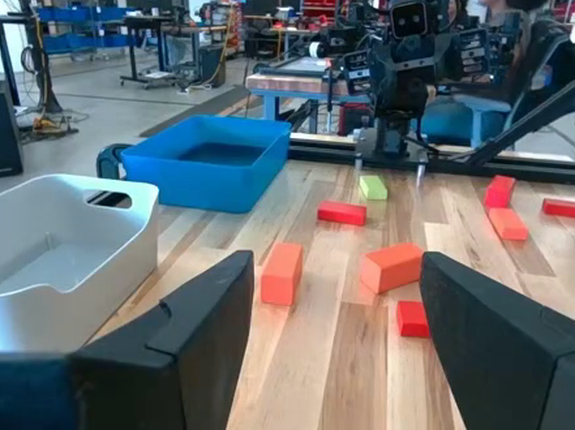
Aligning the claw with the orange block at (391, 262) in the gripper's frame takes 7.0 centimetres right and 13.9 centimetres down.
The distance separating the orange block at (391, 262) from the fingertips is 30.5 centimetres.
